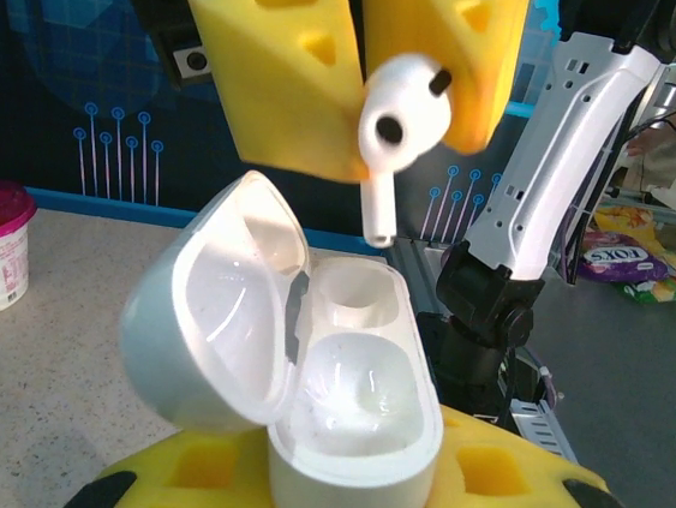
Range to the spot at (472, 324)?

42.4 cm.

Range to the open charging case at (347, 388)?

6.5 cm.

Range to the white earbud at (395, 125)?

6.8 cm.

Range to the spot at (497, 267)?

40.0 cm.

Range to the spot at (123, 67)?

63.2 cm.

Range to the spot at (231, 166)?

70.5 cm.

